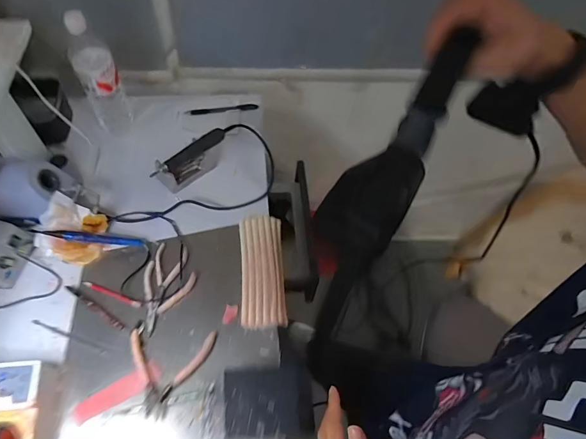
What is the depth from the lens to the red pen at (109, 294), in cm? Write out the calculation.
Opposite edges: (83, 282), (141, 306)
True size across the view ≈ 10.3 cm
Size in pixels = √((141 - 83)² + (306 - 282)²) = 63 px
Focal length ≈ 370 px
Depth = focal length × true size / size in pixels = 370 × 10.3 / 63 = 60.5 cm
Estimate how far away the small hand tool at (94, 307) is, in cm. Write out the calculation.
Opposite edges: (69, 285), (125, 331)
True size across the view ≈ 11.6 cm
Size in pixels = √((125 - 69)² + (331 - 285)²) = 72 px
Depth = focal length × true size / size in pixels = 370 × 11.6 / 72 = 59.6 cm
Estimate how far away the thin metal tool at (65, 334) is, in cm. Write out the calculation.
Opposite edges: (32, 320), (106, 353)
True size across the view ≈ 12.7 cm
Size in pixels = √((106 - 32)² + (353 - 320)²) = 81 px
Depth = focal length × true size / size in pixels = 370 × 12.7 / 81 = 58.0 cm
